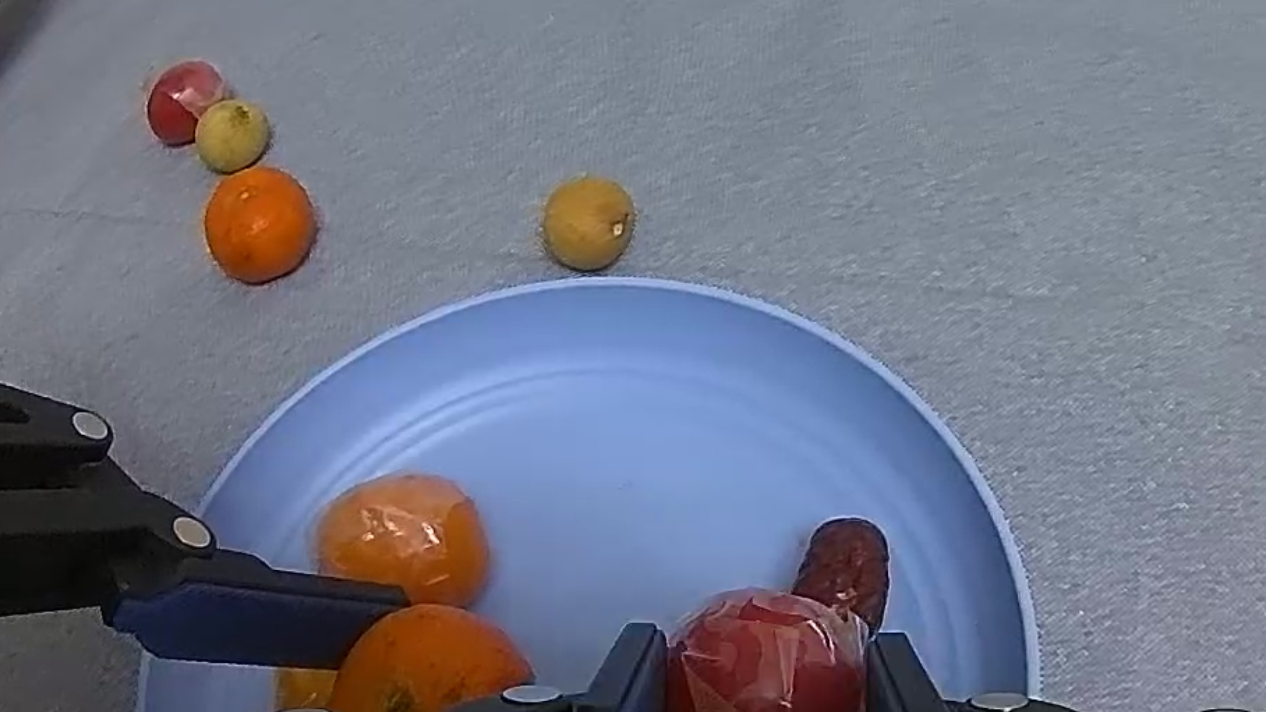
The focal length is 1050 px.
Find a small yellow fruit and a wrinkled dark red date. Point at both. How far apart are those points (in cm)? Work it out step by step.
Small yellow fruit: pixel (586, 215), depth ≈ 29.1 cm
Wrinkled dark red date: pixel (849, 567), depth ≈ 22.4 cm
Gap across the image ≈ 11.3 cm
Depth gap = 29.1 − 22.4 = 6.7 cm
Total distance = √(gap across the image² + depth gap²) = √(11.3² + 6.7²) = 13.1 cm
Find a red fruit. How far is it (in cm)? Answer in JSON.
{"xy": [184, 89], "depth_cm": 33.0}
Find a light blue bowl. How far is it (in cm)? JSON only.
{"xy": [649, 447], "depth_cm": 25.7}
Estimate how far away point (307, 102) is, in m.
0.353
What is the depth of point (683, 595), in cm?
23.8
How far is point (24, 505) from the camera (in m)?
0.129
